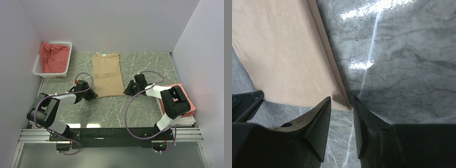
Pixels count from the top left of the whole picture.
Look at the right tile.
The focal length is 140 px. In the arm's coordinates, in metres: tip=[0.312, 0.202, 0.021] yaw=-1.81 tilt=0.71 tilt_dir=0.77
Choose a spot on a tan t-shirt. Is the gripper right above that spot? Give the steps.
Tan t-shirt: pixel (285, 59)
Going straight down, the gripper lands at: (343, 99)
Gap right in the image ≈ -0.097 m
Gap up in the image ≈ 0.026 m
Image right, in the arm's axes = (cos(yaw), sin(yaw)) = (cos(-1.81), sin(-1.81)) = (-0.237, -0.972)
Image up, in the arm's axes = (-sin(yaw), cos(yaw)) = (0.972, -0.237)
Move = gap right × image right + gap up × image up = -0.097 × (-0.237, -0.972) + 0.026 × (0.972, -0.237) = (0.048, 0.088) m
New position = tip + move = (0.312, 0.202) + (0.048, 0.088) = (0.360, 0.290) m
Length of the move = √(0.048² + 0.088²) = 0.100 m
Lined up (within 0.02 m)? 0.100 ≥ 0.02, so no
